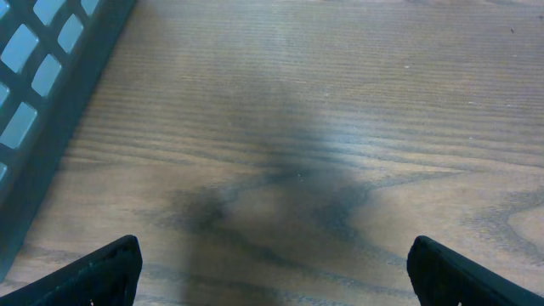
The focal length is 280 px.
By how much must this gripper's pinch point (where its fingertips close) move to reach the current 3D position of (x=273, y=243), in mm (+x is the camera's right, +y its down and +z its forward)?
(1, 25, 86)

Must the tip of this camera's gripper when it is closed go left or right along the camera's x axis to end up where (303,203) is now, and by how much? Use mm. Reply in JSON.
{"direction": "right", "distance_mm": 21}

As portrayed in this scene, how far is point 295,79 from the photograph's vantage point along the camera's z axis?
23.4cm

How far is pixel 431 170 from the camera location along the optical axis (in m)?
0.201

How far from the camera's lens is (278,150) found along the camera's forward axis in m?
0.208

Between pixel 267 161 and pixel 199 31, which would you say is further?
pixel 199 31

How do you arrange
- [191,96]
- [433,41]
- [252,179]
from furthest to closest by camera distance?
[433,41]
[191,96]
[252,179]

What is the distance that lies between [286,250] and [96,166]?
152 millimetres

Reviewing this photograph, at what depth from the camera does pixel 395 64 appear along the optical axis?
0.789 ft

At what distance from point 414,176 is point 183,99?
0.189 meters

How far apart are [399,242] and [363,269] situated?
0.099 feet

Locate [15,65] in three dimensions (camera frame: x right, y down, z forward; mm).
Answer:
(-147, -50, 156)

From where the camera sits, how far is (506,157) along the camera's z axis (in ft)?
0.672

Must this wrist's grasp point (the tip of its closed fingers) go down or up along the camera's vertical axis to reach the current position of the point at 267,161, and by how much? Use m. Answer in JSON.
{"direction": "up", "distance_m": 0.028}

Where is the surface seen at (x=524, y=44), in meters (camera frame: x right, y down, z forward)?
(0.228, -0.099, 0.249)

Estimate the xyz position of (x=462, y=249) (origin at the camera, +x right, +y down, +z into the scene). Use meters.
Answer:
(0.124, 0.063, 0.179)

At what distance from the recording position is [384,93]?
22.8 cm

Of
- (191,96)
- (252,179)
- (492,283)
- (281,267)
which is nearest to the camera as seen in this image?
(492,283)

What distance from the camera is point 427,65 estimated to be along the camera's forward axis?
240 millimetres

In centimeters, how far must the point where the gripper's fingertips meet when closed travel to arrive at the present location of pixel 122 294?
4.9

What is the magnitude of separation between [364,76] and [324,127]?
0.062 metres

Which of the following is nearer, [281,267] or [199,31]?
[281,267]

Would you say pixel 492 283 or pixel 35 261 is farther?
pixel 35 261

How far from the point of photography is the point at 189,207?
191 mm

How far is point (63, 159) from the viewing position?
0.206 metres

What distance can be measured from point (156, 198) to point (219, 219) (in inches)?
1.89

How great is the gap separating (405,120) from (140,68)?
22.7 cm
